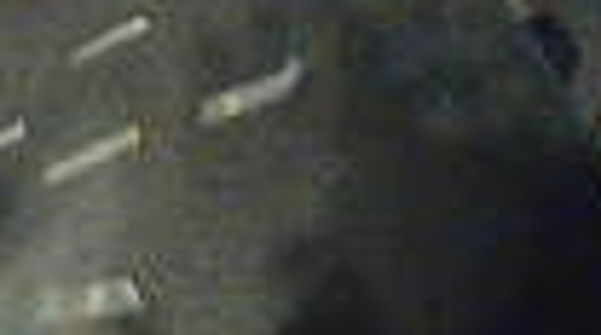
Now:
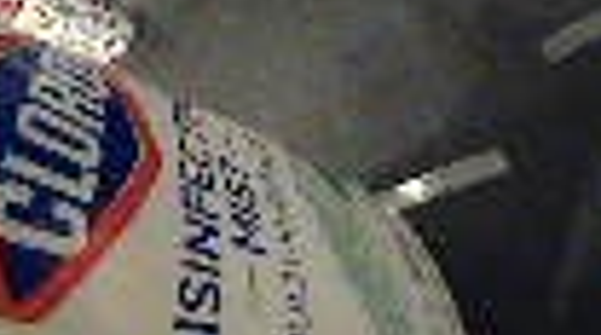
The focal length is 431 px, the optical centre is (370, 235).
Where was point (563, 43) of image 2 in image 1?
[89, 51]
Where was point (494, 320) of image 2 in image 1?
out of view
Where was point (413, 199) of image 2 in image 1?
out of view
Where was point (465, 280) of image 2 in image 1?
out of view
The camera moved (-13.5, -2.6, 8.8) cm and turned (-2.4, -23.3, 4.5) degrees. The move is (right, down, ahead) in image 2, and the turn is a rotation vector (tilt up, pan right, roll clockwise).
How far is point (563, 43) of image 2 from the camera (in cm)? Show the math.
Same point in image 1: (89, 51)
Lens distortion: too large to triangulate
Estimated depth ≈ 13.5 cm
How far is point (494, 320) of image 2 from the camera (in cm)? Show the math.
Same point in image 1: out of view, so can't triangulate
Estimated depth ≈ 12.1 cm
